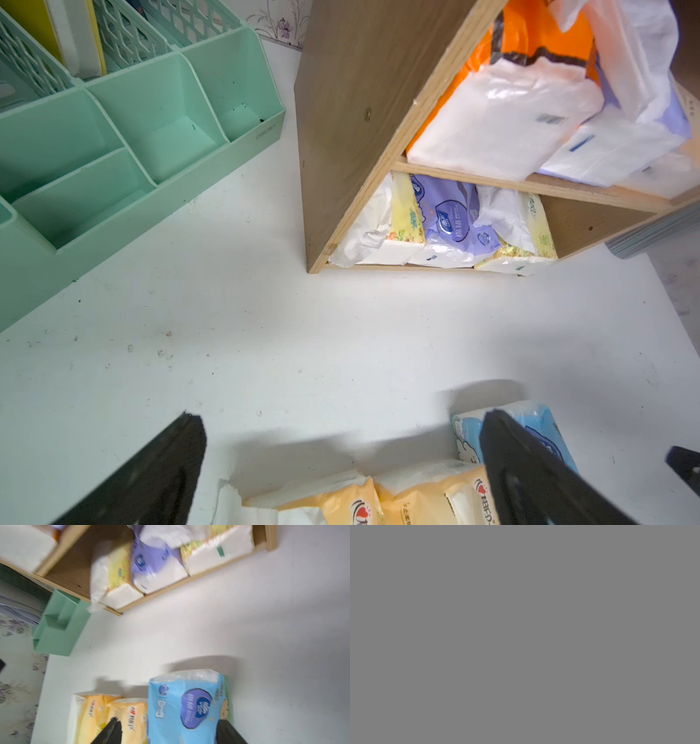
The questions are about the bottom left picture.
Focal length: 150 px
Between the spot at pixel (167, 563) and the blue pack at (187, 717), the one that comes first in depth is the blue pack at (187, 717).
The 3D distance between the spot at pixel (167, 563) and the blue pack at (187, 717) comes to 20cm.
From the spot at pixel (204, 607) to the spot at pixel (172, 716) it is 16cm.
The distance from the camera to the spot at pixel (204, 607) is 25cm.
Comparing the spot at pixel (91, 710) with the spot at pixel (61, 685), the object at greater depth is the spot at pixel (61, 685).
The camera is separated from the spot at pixel (207, 596) by 25cm.
The distance of the spot at pixel (61, 685) from the spot at pixel (91, 710) is about 28cm.
The Euclidean distance from the spot at pixel (207, 596) to the spot at pixel (35, 538) measures 23cm.
